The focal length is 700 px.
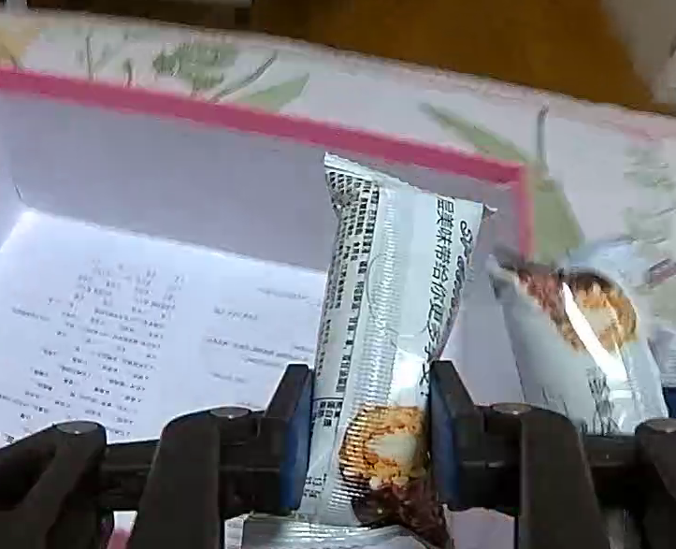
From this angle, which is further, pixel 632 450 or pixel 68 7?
pixel 68 7

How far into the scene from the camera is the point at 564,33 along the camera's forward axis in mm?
1496

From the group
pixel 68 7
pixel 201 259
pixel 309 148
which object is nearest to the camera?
pixel 309 148

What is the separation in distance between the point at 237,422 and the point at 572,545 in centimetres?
5.9

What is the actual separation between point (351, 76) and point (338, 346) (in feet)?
1.362

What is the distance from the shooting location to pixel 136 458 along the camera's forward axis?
0.100 metres

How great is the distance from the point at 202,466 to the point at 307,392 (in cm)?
4.9

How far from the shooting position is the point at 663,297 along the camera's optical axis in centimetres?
42.3

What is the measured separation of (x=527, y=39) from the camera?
144.9 cm

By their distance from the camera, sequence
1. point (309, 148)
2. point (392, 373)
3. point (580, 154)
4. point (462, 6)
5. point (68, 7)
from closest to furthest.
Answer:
point (392, 373), point (309, 148), point (580, 154), point (68, 7), point (462, 6)

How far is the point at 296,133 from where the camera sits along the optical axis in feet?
1.073

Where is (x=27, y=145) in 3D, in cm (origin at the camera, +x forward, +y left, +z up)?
(35.9, 17.4, 6.9)

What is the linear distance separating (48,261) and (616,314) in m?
0.322

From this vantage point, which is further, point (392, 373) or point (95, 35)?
point (95, 35)

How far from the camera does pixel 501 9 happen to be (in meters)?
1.516

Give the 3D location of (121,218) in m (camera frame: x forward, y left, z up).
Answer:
(0.391, 0.126, 0.031)

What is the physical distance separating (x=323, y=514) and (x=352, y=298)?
0.048 meters

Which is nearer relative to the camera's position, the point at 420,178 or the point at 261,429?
the point at 261,429

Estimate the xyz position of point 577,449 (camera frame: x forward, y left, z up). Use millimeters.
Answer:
(92, -33, -25)

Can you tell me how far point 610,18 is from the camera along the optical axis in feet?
5.241

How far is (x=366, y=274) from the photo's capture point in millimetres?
157

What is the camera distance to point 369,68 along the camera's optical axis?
1.791ft

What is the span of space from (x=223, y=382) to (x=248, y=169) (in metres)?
0.108
